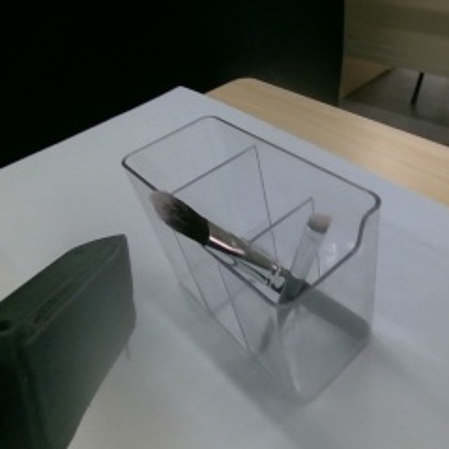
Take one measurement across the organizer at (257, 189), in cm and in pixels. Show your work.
True size: about 15.5 cm
Edge pixels: (170, 134), (370, 334)
Apparent size = sqrt((370 - 170)^2 + (334 - 134)^2) = 283 px
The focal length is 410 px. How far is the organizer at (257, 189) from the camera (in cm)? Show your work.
Depth = focal length * true size / apparent size = 410 * 15.5 / 283 = 22.5 cm
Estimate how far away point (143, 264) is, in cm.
29.6
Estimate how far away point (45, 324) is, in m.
0.06
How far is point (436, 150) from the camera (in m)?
0.40
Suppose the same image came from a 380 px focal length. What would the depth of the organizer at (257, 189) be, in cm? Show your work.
Depth = focal length * true size / apparent size = 380 * 15.5 / 283 = 20.8 cm
